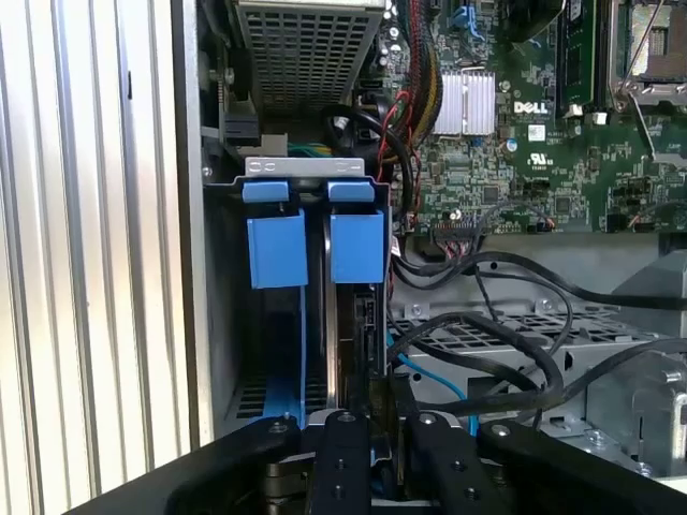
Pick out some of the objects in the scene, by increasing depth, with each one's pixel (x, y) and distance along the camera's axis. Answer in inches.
- black cable: [528, 400], 7.0 in
- silver heatsink: [308, 55], 7.2 in
- black cable: [502, 372], 8.2 in
- black cable: [607, 366], 8.7 in
- black cable: [666, 303], 9.9 in
- silver heatsink: [469, 97], 11.6 in
- black cable: [398, 271], 11.7 in
- black cable: [425, 269], 11.8 in
- black cable: [482, 224], 12.1 in
- green motherboard: [589, 172], 12.6 in

